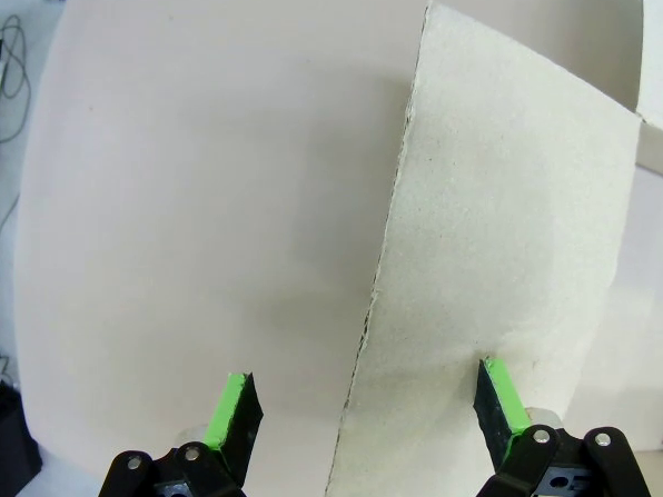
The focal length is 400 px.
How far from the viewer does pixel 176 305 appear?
0.295 meters

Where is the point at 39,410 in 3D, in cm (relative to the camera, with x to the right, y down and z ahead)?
(-31.9, 17.5, 33.2)

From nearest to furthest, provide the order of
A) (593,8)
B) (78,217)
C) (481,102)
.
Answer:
(481,102), (593,8), (78,217)

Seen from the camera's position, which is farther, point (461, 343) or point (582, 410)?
point (582, 410)

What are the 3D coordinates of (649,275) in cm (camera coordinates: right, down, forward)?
(25.8, 2.0, 25.5)

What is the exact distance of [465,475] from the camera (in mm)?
146

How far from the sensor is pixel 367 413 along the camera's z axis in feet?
0.440

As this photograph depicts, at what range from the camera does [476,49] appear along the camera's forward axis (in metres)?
0.117

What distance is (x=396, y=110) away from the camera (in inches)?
10.17

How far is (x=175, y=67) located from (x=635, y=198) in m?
0.365

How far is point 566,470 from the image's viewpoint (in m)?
0.082

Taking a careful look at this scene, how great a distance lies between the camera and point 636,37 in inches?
8.93

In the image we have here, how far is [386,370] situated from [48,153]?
33.4 centimetres

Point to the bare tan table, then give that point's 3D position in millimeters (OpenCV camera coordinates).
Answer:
(200, 184), at (-94, -47, 278)

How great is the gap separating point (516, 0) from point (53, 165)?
1.298 ft

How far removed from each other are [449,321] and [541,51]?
229mm

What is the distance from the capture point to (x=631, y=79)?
0.234 meters
